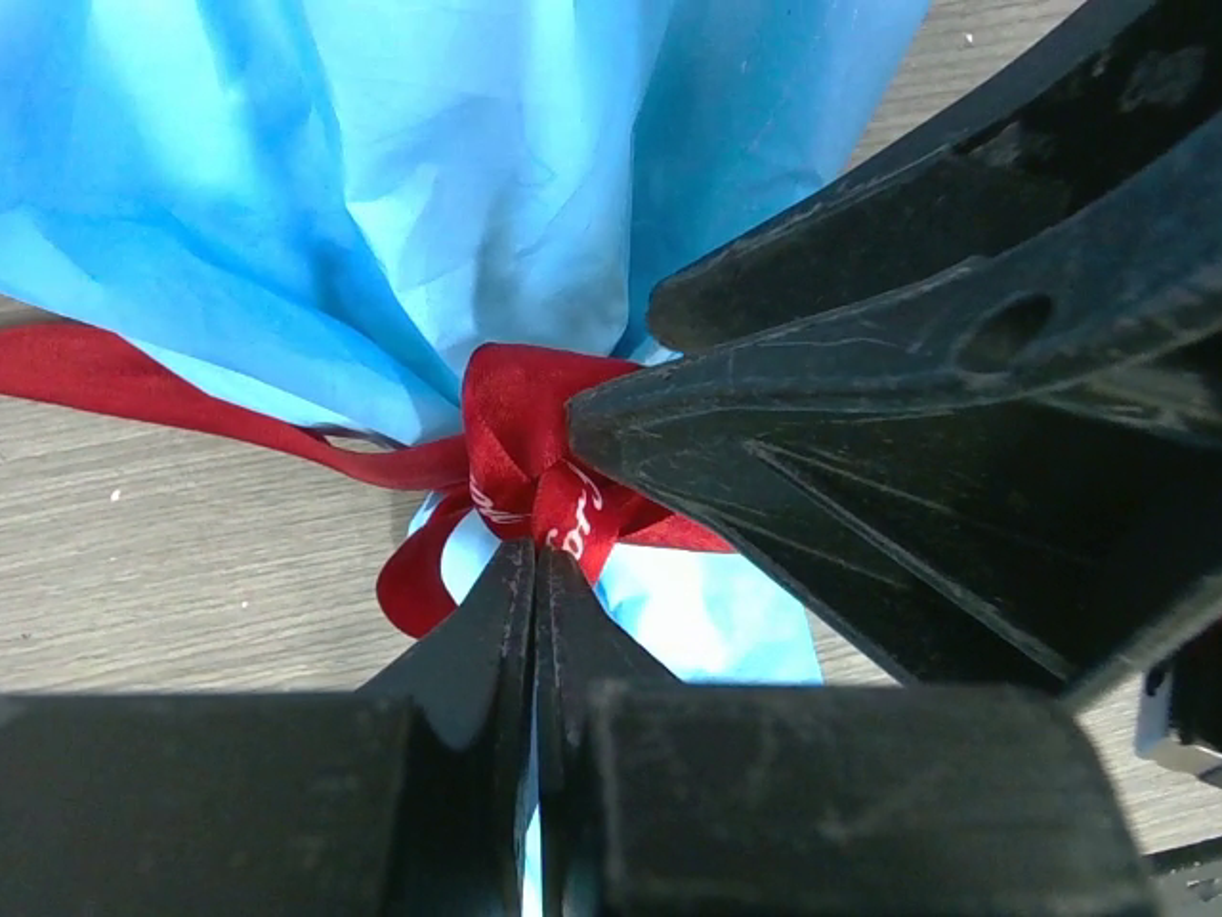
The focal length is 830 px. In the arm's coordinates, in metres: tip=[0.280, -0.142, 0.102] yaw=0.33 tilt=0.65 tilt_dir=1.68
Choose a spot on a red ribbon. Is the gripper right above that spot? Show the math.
Red ribbon: pixel (503, 469)
Where the gripper would land: (483, 452)
Error right in the picture ≈ -0.004 m
Error up in the picture ≈ 0.018 m, ignoring height (the point only appears below the landing spot because of the viewpoint)
Picture right, in the arm's axes = (cos(yaw), sin(yaw)) = (cos(0.33), sin(0.33)) = (0.946, 0.324)
Picture up, in the arm's axes = (-sin(yaw), cos(yaw)) = (-0.324, 0.946)
Move = error right × picture right + error up × picture up = -0.004 × (0.946, 0.324) + 0.018 × (-0.324, 0.946) = (-0.010, 0.016) m
New position = tip + move = (0.280, -0.142) + (-0.010, 0.016) = (0.270, -0.126) m
Length of the move = √((-0.010)² + 0.016²) = 0.019 m
Lined up (within 0.02 m)? 0.019 < 0.02, so yes
